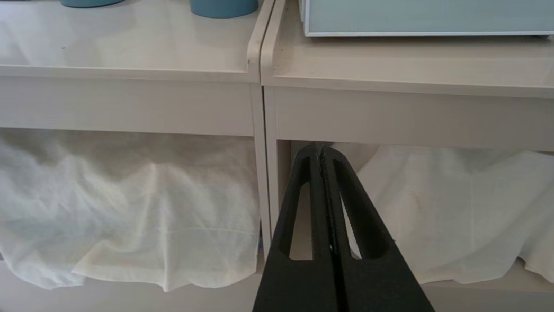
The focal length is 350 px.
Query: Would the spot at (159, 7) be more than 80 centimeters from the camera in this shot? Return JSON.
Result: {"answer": false}
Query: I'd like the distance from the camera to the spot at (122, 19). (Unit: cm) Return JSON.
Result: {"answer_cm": 57.3}
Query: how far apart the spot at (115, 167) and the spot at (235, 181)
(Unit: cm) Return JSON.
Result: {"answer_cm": 25.2}
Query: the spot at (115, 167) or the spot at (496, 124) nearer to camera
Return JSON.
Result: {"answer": "spot at (496, 124)"}
